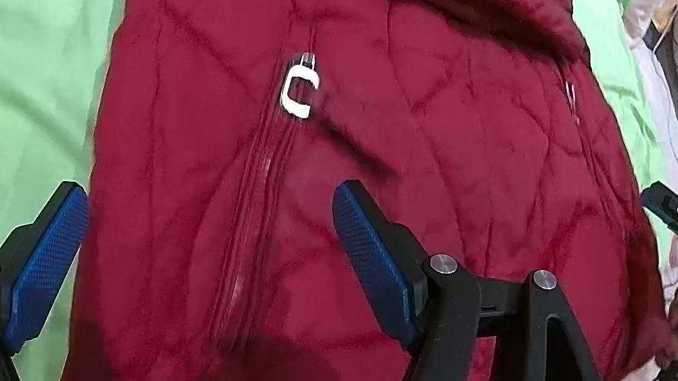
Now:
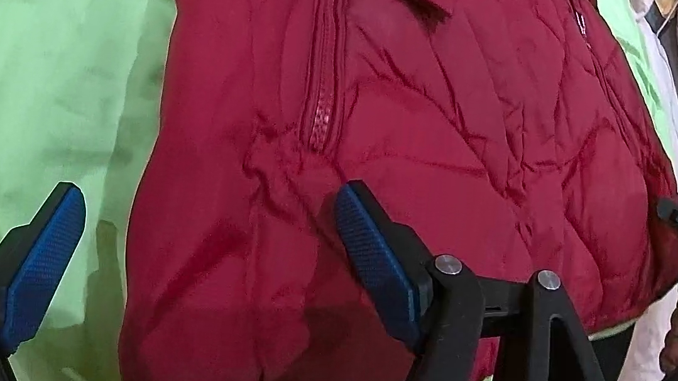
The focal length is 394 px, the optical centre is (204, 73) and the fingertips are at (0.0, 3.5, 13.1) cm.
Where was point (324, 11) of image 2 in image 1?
[250, 196]
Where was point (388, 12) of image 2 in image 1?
[330, 173]
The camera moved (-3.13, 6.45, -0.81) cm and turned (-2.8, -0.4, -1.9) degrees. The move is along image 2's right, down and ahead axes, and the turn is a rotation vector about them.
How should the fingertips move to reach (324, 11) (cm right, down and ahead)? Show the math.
In image 1: (250, 196)
Lens distortion: small
Corrected for the turn = (250, 196) rotated by (2.8, 0.4, 1.9) degrees = (248, 177)
Shift in y = 177 - 11 = 166 px
Pixels from centre = 177 - 73 = 104 px
Depth = (focal length × move down - pixels from centre × move ahead) / shift = (394 × 6.45 - 104 × (-0.81)) / 166 = (2541.3 - (-84.24)) / 166 = 2625.54 / 166 = 15.8 cm
Right of the camera ≈ 5.0 cm
Down from the camera ≈ -2.6 cm
Offset = (right, down, depth) - fingertips = (5.0, -2.6, 15.8) - (0.0, 3.5, 13.1) = (5.0, -6.1, 2.7) cm
Between the fingers? no
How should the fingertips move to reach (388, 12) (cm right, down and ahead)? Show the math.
In image 1: (330, 173)
Lens distortion: too large to triangulate
Estimated depth ≈ 16.8 cm
Right of the camera ≈ 8.6 cm
Down from the camera ≈ -2.9 cm
Offset = (right, down, depth) - fingertips = (8.6, -2.9, 16.8) - (0.0, 3.5, 13.1) = (8.6, -6.4, 3.7) cm
Between the fingers? no
